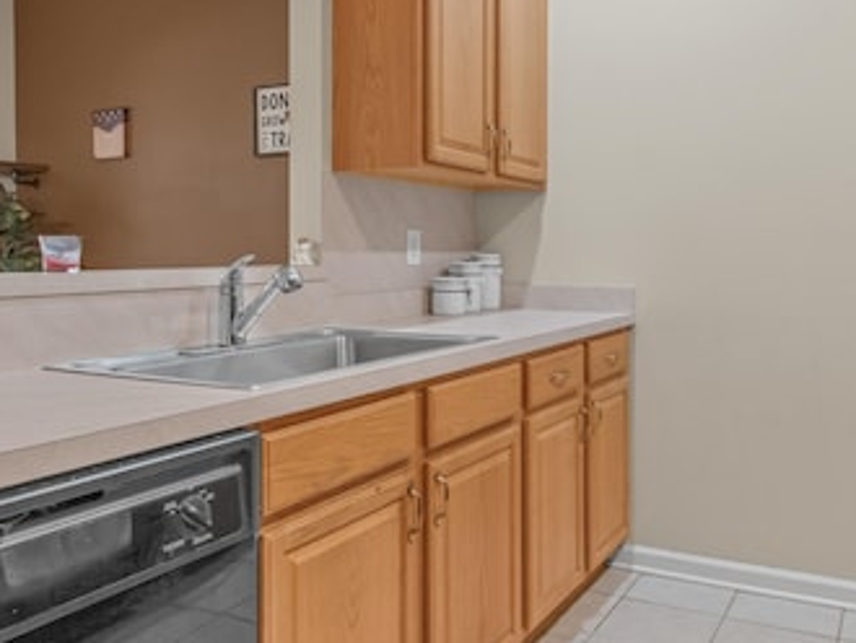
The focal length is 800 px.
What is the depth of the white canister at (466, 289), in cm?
278.9
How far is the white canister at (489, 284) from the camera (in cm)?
287.5
